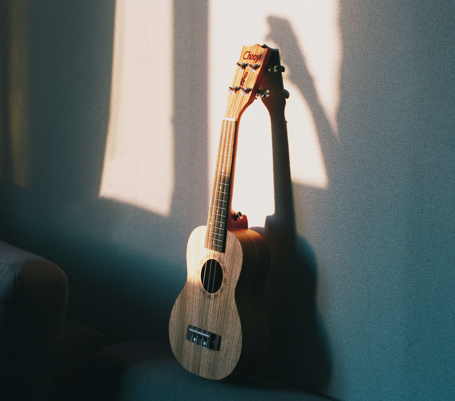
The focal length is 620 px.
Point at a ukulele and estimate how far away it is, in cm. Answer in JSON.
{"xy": [226, 258], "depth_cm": 100.5}
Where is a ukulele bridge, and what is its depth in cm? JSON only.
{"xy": [203, 338], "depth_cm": 101.8}
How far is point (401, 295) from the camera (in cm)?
95.3
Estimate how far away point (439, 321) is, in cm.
92.3
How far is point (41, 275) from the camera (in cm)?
95.3
